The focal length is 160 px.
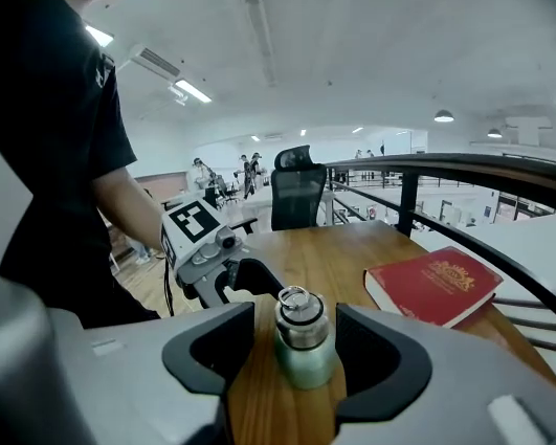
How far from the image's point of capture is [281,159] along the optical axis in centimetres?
116.2

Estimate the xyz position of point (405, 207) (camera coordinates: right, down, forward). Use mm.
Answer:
(520, -64, 524)

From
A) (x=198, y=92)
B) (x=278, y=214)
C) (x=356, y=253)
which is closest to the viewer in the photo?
(x=356, y=253)

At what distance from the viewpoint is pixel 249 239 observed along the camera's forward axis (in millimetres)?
628

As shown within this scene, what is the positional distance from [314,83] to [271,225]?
4.183 m

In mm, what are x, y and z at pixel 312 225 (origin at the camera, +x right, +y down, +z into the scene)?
(233, 20, 1042)

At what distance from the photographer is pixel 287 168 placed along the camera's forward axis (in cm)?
115.7

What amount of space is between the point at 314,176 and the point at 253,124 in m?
3.964

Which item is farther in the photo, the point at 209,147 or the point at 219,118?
the point at 209,147

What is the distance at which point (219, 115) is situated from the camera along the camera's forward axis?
385.7 centimetres

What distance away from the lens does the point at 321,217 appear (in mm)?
1406

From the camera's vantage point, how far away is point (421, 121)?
3.036 metres

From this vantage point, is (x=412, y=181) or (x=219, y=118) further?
(x=219, y=118)

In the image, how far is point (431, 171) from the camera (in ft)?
1.160

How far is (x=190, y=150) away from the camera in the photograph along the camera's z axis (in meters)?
4.316

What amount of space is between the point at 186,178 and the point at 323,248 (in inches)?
197.56

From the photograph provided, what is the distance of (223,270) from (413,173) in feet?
2.193

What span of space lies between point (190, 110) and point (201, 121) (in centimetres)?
48.2

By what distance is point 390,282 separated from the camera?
22.4cm

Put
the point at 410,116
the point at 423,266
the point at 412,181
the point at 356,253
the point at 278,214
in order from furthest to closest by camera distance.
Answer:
the point at 410,116, the point at 278,214, the point at 412,181, the point at 356,253, the point at 423,266

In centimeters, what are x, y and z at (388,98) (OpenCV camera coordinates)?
(287.6, -337.6, 297.7)

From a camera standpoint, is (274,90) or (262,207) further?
(274,90)

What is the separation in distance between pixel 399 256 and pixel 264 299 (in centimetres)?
36.8
